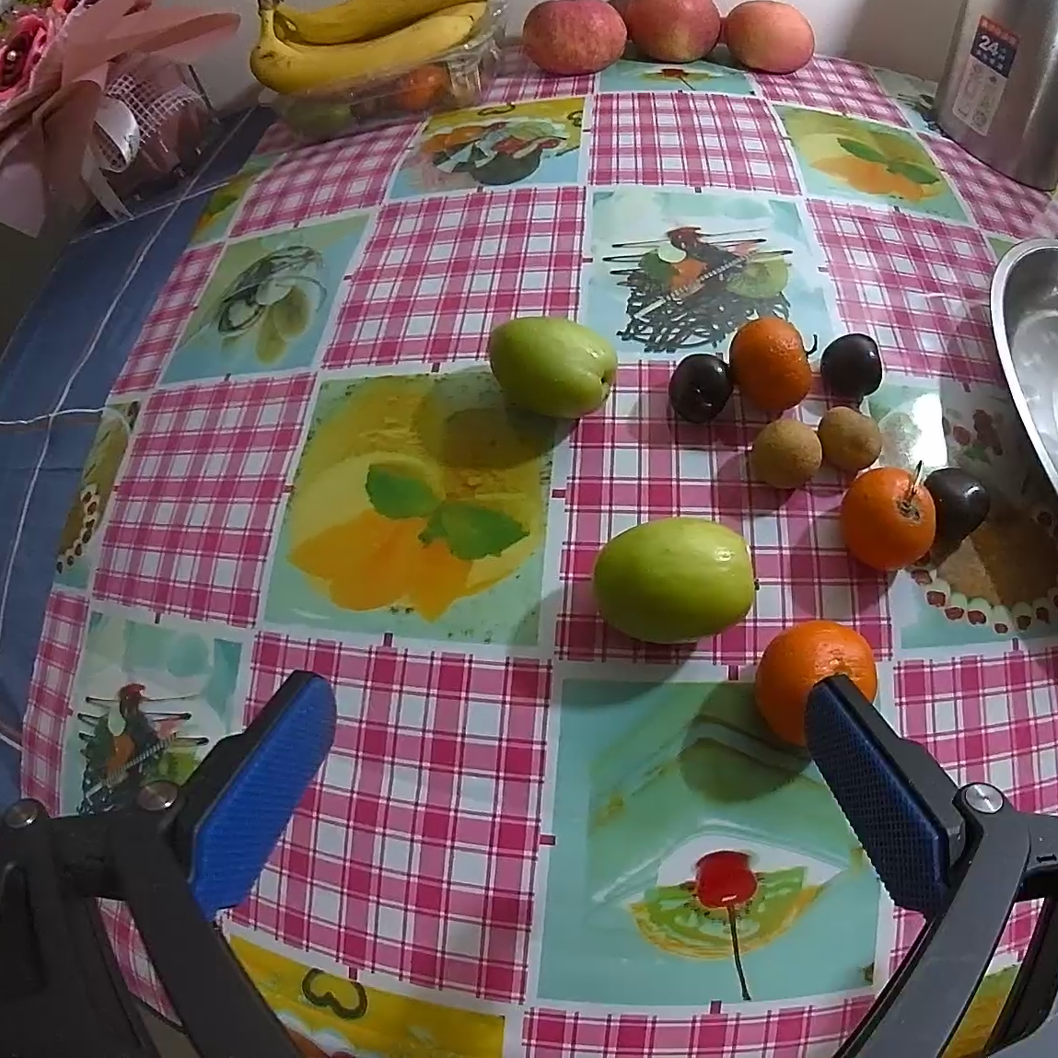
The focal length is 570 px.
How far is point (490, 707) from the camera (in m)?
0.184
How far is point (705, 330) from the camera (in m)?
0.237
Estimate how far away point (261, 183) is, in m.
0.328
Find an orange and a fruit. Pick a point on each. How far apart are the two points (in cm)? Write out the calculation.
Orange: at (808, 652), depth ~ 15.4 cm
Fruit: at (670, 577), depth ~ 16.3 cm
Offset in the image plane ~ 4.8 cm
Depth offset = 16.3 - 15.4 = 0.9 cm
Total distance = sqrt(offset in the image plane**2 + depth offset**2) = sqrt(4.8**2 + 0.9**2) = 4.9 cm
